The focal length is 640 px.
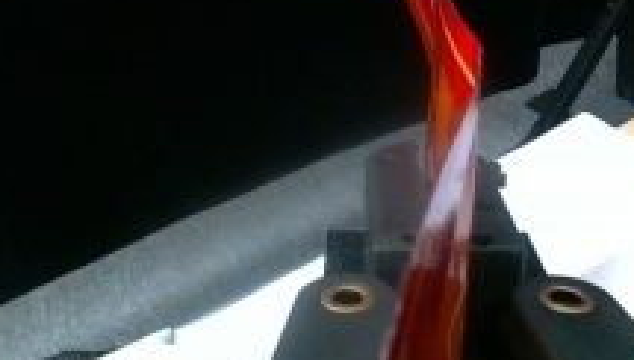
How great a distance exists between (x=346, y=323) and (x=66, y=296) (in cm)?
157.9

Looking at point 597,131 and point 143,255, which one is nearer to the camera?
point 597,131

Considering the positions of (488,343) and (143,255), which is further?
(143,255)

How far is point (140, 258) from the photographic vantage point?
1.553 m

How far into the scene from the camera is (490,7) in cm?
125.2

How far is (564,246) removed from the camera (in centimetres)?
43.6

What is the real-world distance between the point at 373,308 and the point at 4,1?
3.216 feet

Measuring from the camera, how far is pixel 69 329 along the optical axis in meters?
1.436

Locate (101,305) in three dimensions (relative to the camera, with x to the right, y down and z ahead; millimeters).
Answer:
(-478, 280, 1469)

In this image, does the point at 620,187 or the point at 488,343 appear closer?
the point at 488,343

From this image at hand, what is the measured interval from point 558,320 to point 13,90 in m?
1.042

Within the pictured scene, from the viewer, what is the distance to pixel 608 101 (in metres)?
1.483

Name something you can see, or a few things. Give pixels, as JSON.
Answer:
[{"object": "bag", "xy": [440, 36]}]

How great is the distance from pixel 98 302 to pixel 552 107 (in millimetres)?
1116

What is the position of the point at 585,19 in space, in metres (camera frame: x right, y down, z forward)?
(0.597, -0.358, 1.382)

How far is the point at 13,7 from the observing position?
0.918m

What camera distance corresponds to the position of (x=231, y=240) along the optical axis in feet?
5.010

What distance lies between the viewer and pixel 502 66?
1.346 metres
